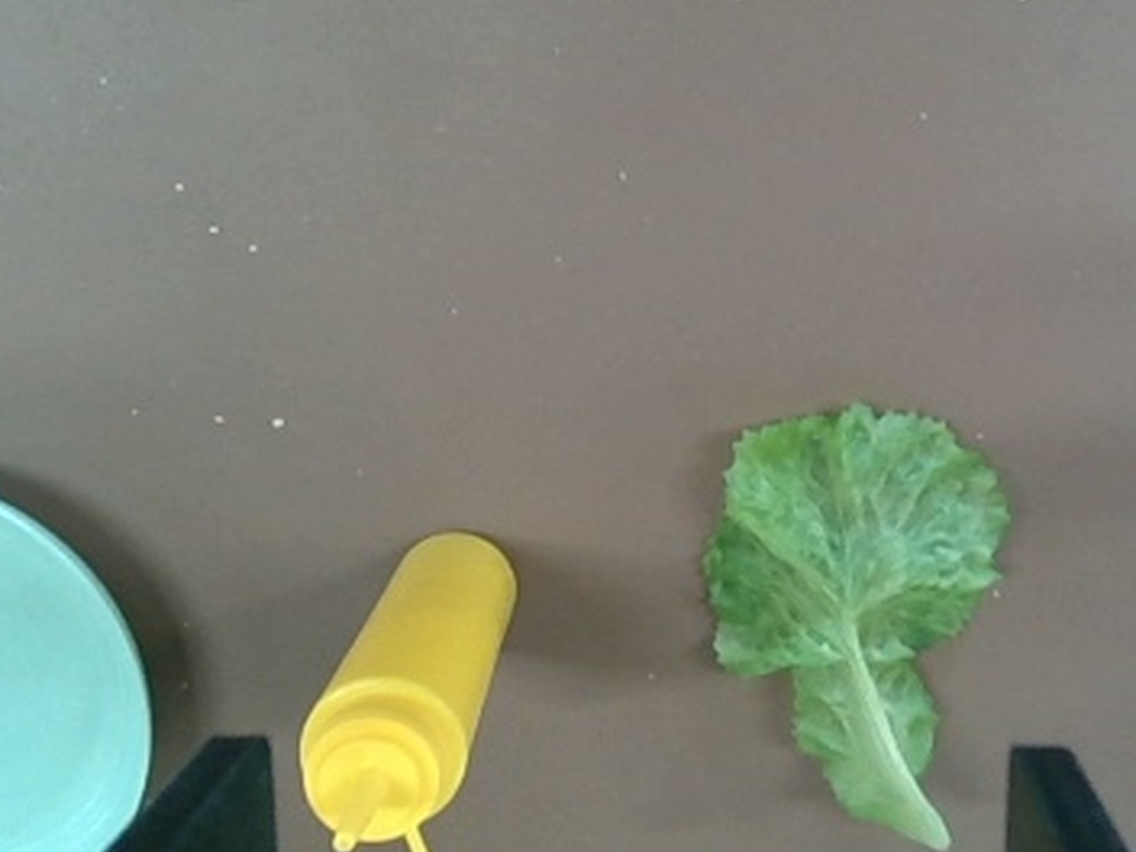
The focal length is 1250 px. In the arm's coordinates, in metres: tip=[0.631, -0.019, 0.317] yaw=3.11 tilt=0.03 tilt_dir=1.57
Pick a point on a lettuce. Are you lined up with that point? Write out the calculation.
Lettuce: pixel (850, 566)
Going straight down, the gripper lands at: (697, 355)
Offset right in the picture ~ 0.058 m
Offset up in the picture ~ -0.079 m
Picture right, in the arm's axes = (cos(yaw), sin(yaw)) = (cos(3.11), sin(3.11)) = (-1.000, 0.032)
Picture up, in the arm's axes = (-sin(yaw), cos(yaw)) = (-0.032, -1.000)
Move = offset right * picture right + offset up * picture up = 0.058 * (-1.000, 0.032) + (-0.079) * (-0.032, -1.000) = (-0.055, 0.081) m
Goal = tip + move = (0.631, -0.019) + (-0.055, 0.081) = (0.576, 0.062) m
Length of the move = sqrt((-0.055)**2 + 0.081**2) = 0.098 m
Lined up (within 0.02 m)? 0.098 >= 0.02, so no
